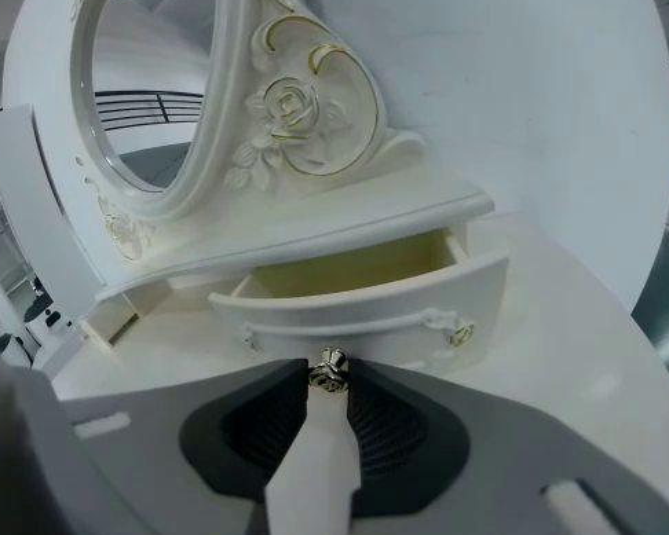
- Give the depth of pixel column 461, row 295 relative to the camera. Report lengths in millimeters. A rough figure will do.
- ~94 millimeters
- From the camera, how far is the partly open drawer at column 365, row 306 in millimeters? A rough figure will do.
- ~98 millimeters
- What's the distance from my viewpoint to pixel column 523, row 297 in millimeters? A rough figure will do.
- ~131 millimeters
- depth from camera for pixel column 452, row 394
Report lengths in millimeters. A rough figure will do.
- ~63 millimeters
